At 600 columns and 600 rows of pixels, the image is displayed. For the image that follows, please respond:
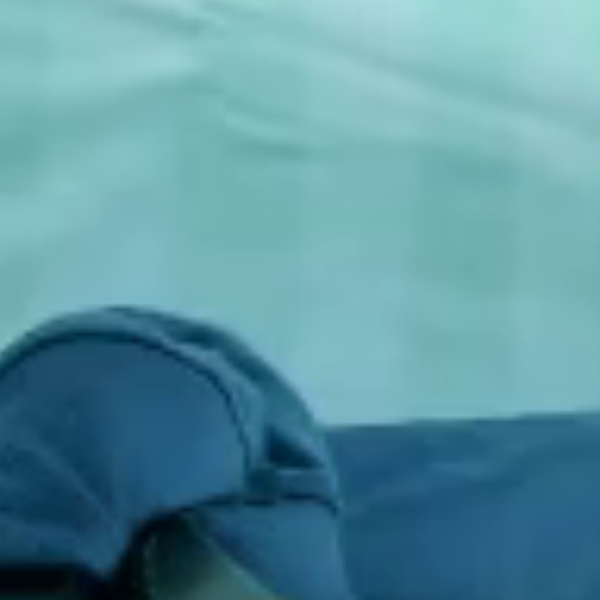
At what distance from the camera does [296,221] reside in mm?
393

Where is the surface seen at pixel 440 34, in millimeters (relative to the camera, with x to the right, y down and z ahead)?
(39, -74, 429)

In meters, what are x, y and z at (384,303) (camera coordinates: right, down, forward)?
(0.022, 0.001, 0.409)

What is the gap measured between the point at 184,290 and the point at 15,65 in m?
0.069

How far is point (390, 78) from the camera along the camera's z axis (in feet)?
1.365

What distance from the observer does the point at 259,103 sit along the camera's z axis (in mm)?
388

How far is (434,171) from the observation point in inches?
16.70

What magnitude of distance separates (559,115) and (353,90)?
0.079m

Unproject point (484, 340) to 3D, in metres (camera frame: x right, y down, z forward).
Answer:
(0.051, 0.011, 0.430)

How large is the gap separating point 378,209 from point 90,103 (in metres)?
0.092

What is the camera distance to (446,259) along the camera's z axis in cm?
42.5

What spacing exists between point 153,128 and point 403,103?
83 mm

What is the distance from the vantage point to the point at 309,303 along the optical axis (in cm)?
39.3

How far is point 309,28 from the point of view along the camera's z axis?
0.400 metres

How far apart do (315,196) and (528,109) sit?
0.085 m

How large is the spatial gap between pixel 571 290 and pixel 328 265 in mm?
91

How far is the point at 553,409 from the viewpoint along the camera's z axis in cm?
44.5

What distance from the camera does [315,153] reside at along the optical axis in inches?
15.68
